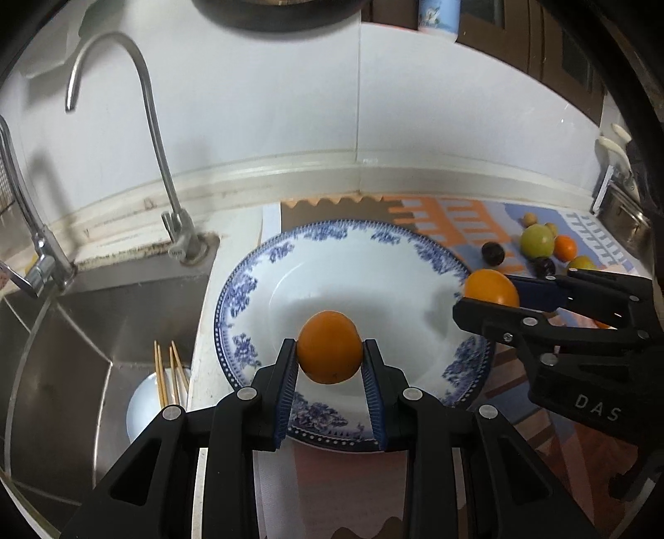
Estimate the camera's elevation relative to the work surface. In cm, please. 15.6 centimetres
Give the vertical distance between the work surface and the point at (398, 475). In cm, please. 0.0 centimetres
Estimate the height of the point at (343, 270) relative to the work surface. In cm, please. 0.0 centimetres
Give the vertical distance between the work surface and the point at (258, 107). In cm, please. 12.7 centimetres
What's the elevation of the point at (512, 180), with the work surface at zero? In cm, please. 3.4 centimetres
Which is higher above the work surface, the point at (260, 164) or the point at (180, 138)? the point at (180, 138)
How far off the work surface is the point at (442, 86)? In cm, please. 16.4 centimetres
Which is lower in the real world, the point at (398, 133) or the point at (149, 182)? the point at (149, 182)
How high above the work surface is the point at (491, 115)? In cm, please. 13.9 centimetres
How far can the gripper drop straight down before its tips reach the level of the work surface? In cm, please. 3.8 centimetres
